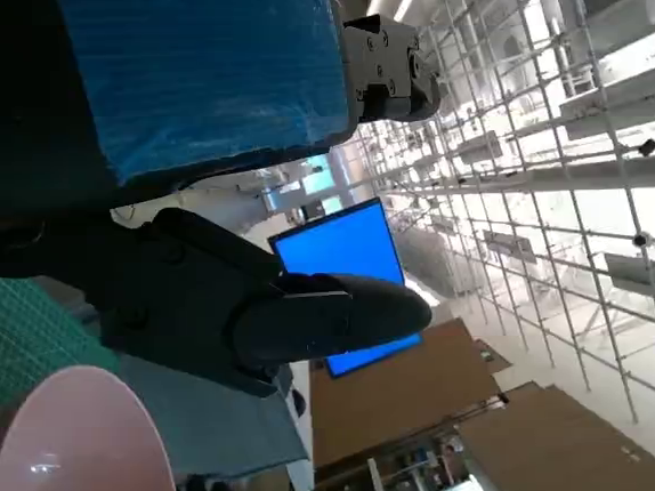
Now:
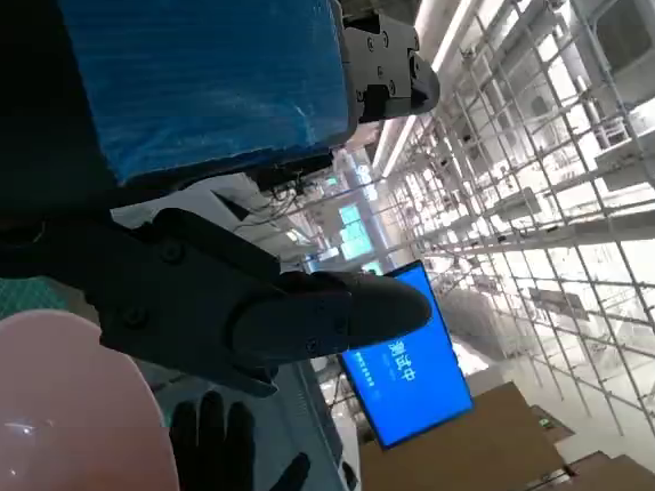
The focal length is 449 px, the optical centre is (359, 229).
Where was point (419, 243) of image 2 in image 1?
[380, 181]
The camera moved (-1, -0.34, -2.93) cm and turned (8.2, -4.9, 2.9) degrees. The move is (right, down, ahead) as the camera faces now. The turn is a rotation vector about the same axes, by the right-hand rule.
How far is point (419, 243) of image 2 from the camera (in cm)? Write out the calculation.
Match in image 1: (380, 181)
Lens distortion: small
Corrected for the turn = (380, 181) rotated by (-8.2, 4.9, -2.9) degrees = (418, 243)
Parallax in x = 418 - 419 = -1 px, too small to triangulate
Estimated depth: about 643.6 cm
